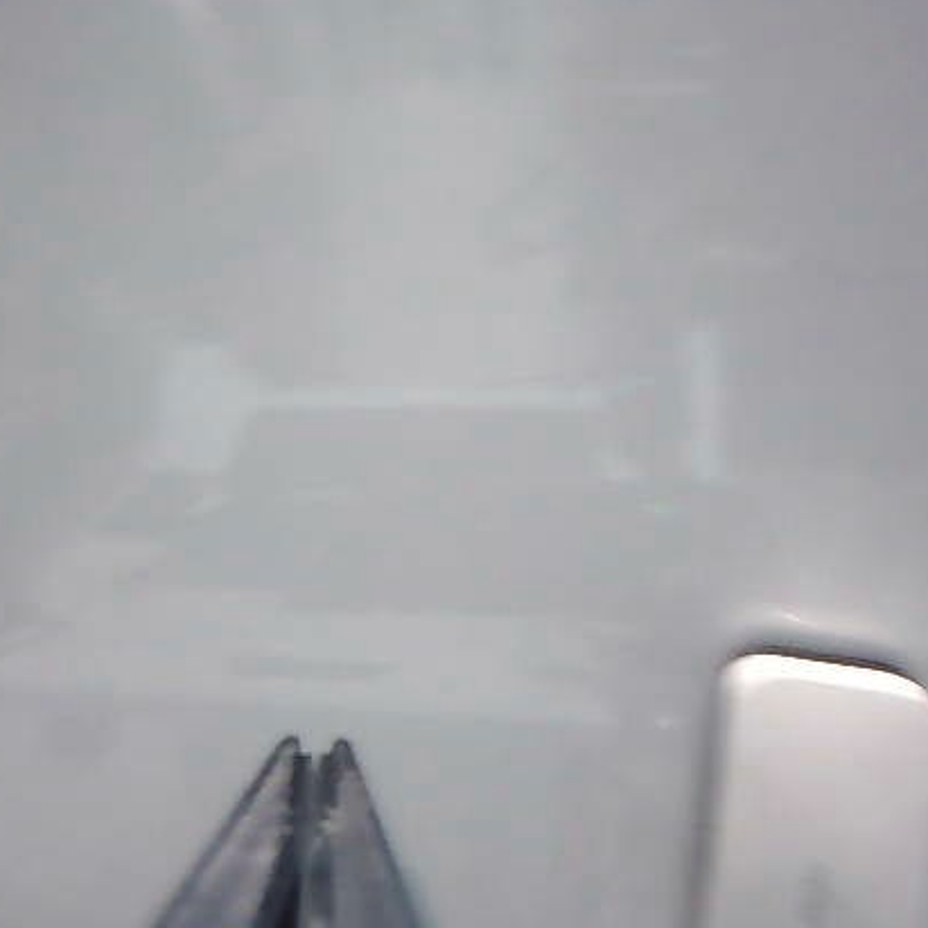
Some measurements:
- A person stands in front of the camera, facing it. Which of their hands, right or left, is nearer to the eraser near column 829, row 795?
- left
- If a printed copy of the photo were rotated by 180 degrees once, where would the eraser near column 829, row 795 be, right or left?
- left
